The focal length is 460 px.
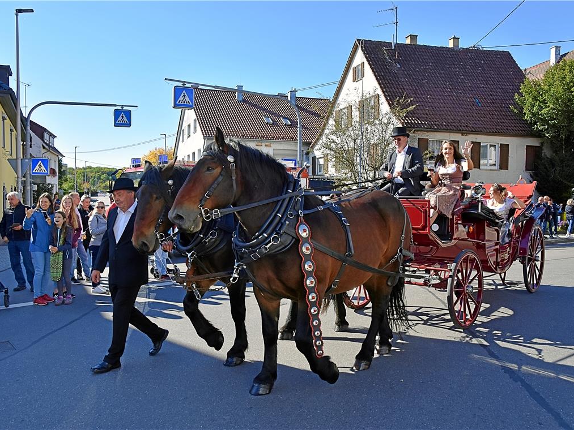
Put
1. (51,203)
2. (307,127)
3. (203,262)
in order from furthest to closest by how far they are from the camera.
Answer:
1. (307,127)
2. (51,203)
3. (203,262)

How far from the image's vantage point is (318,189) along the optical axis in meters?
5.02

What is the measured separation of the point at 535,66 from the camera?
34.0m

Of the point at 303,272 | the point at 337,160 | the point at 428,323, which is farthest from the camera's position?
the point at 337,160

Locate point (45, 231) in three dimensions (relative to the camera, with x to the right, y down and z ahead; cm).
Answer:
(-390, 26, 742)

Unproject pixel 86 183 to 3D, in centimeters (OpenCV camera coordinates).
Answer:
(-3239, -508, 7445)

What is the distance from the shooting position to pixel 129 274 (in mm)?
4392

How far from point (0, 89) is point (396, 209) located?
1585cm

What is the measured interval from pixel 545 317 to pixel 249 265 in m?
4.63

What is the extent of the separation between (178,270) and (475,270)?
392 cm

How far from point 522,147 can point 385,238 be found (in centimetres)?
2239

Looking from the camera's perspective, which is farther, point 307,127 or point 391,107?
point 307,127

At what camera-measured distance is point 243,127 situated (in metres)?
29.5

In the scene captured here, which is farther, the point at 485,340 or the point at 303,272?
the point at 485,340

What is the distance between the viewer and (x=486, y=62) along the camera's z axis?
25.9 metres

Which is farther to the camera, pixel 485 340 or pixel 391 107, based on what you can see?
pixel 391 107

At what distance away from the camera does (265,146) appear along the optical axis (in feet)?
97.0

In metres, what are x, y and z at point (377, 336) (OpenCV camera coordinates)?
(1.02, 1.38, 5.23)

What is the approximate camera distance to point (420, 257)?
659 centimetres

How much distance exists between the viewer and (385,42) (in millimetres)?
24862

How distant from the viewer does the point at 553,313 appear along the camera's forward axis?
6.46 m

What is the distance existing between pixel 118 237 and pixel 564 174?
2395 cm

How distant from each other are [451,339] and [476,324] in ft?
2.69
